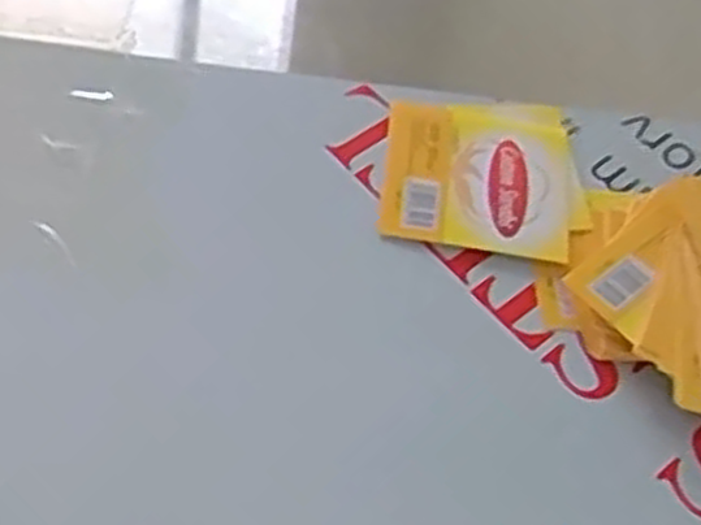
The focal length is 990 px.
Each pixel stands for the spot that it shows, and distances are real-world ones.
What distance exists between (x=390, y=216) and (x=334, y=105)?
0.114 ft

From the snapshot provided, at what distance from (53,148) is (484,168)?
10.2cm

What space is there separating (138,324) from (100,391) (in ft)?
0.05

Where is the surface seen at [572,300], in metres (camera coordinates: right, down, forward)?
(0.048, 0.008, 0.222)

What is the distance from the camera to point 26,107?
0.23 meters

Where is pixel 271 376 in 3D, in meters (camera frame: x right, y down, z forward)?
(-0.017, 0.024, 0.205)

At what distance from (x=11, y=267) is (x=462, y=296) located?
10.0cm

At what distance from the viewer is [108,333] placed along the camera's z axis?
0.686 feet

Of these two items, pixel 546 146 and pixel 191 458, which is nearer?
pixel 191 458

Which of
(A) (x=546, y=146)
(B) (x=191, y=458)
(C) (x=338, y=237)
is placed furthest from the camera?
(A) (x=546, y=146)

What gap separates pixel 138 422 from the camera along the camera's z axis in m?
0.20

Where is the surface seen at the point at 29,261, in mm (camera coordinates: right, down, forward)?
(-71, 0, 213)

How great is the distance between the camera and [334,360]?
0.21m

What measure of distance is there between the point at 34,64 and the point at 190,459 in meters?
0.11

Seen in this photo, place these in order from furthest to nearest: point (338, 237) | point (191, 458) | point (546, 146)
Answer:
point (546, 146) > point (338, 237) > point (191, 458)

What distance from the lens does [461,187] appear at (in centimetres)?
23.7

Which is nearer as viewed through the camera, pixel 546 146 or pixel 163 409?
pixel 163 409

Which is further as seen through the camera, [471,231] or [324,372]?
[471,231]

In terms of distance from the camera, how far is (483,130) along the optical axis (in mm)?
248

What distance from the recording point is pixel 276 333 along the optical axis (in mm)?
209

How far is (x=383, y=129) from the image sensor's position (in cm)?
24.5

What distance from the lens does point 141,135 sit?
236 mm

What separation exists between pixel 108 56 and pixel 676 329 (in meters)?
0.15
